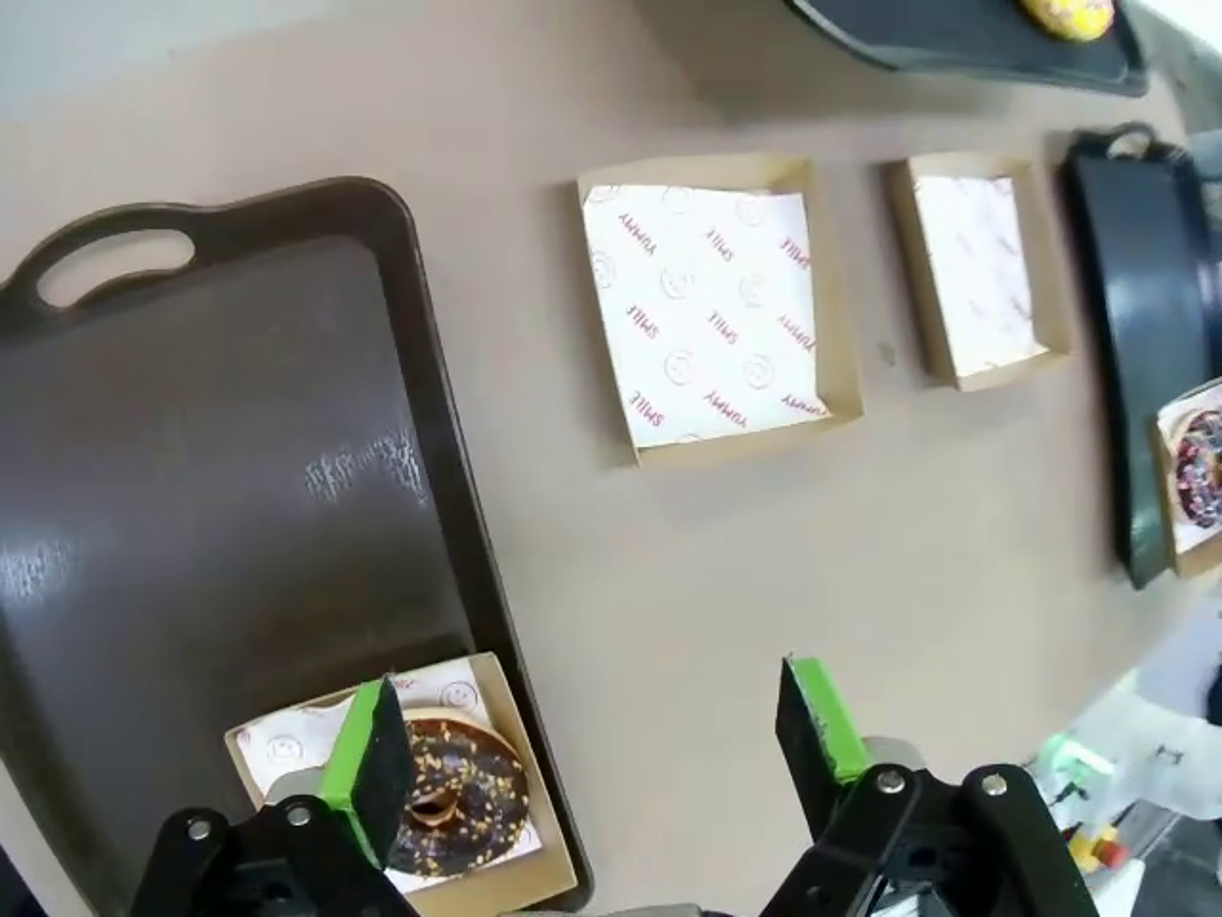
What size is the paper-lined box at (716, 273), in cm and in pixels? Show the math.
Real size ≈ 15.1 cm
Edge pixels: (694, 157), (749, 448)
Size in pixels = √((749 - 694)² + (448 - 157)²) = 296 px
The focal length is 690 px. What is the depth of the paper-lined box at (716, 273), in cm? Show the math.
Depth = focal length × real size / size in pixels = 690 × 15.1 / 296 = 35.2 cm
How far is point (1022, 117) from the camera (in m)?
0.427
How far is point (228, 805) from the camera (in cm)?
29.0
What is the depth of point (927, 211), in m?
0.384
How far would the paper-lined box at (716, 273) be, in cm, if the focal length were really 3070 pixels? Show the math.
Depth = focal length × real size / size in pixels = 3070 × 15.1 / 296 = 156.6 cm
